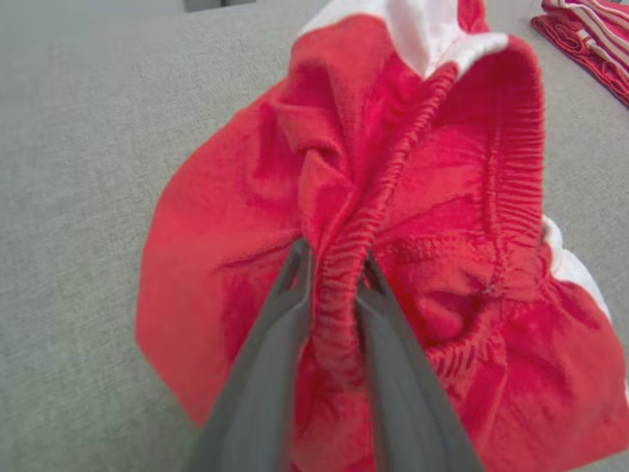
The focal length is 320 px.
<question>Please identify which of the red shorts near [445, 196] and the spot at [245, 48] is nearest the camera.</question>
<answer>It looks like the red shorts near [445, 196] is nearer.</answer>
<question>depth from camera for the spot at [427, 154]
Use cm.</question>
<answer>The spot at [427, 154] sits about 12.0 cm away.</answer>
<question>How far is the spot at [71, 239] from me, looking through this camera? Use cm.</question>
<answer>Somewhere near 15.2 cm.</answer>
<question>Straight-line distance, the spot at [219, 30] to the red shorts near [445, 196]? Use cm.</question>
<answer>~22.0 cm</answer>
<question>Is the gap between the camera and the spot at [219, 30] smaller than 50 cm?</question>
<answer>Yes.</answer>
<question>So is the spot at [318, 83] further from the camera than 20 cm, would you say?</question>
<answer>No.</answer>
